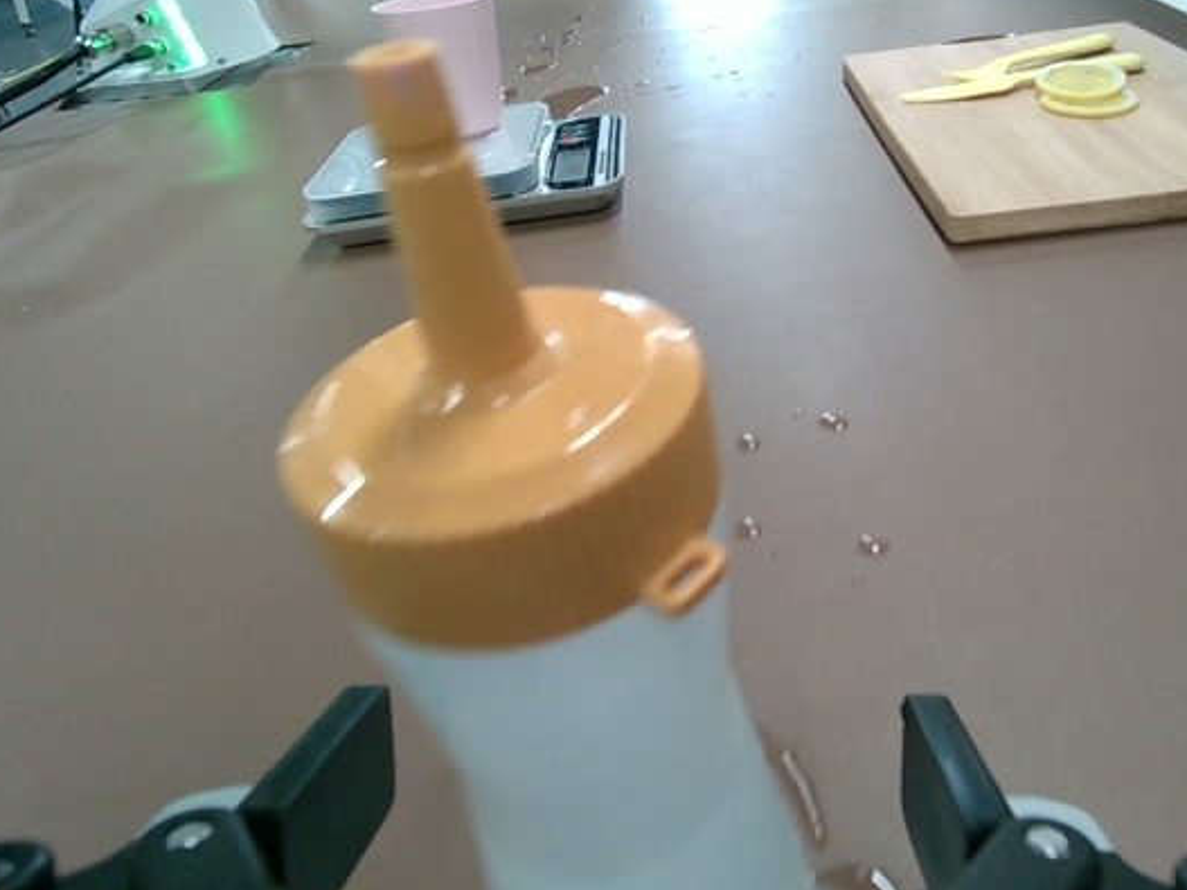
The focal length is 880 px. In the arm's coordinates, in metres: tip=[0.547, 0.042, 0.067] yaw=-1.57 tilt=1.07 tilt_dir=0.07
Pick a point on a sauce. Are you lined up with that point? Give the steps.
Sauce: at (539, 593)
Spot straight below the gripper: (655, 710)
Gap right in the image ≈ 0.001 m
Gap up in the image ≈ -0.036 m, ignoring height (the point only appears above the landing spot because of the viewpoint)
Image right, in the arm's axes = (cos(yaw), sin(yaw)) = (cos(-1.57), sin(-1.57)) = (0.001, -1.000)
Image up, in the arm's axes = (-sin(yaw), cos(yaw)) = (1.000, 0.001)
Move = gap right × image right + gap up × image up = 0.001 × (0.001, -1.000) + (-0.036) × (1.000, 0.001) = (-0.036, -0.001) m
New position = tip + move = (0.547, 0.042) + (-0.036, -0.001) = (0.511, 0.041) m
Distance to move = √((-0.036)² + (-0.001)²) = 0.036 m
Lined up (within 0.02 m)? 0.036 ≥ 0.02, so no
